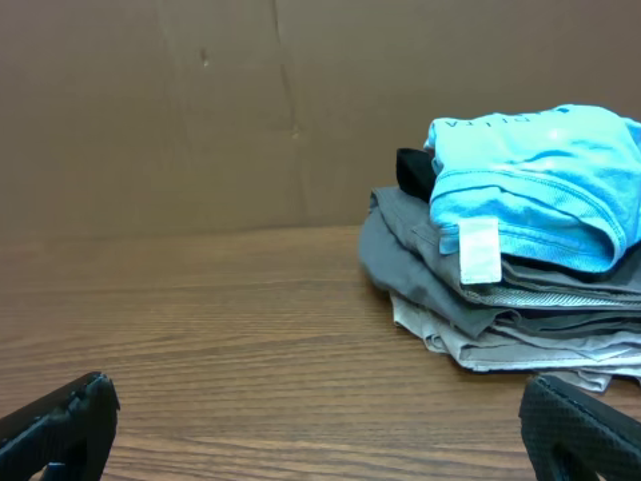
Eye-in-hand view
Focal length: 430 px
(1) Are the gripper fingertips closer than 170 mm to the beige garment at (536,350)?
Solution: no
(2) does the tool need to go right to center on the small black cloth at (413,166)
Solution: yes
(3) How much more must the gripper move forward for its fingers to be level with the gray garment at (429,259)? A rough figure will do.
Solution: approx. 248 mm
(4) How far is the gray garment at (429,259) laterally from where the fingertips are? A rough figure will do.
Solution: right 90 mm
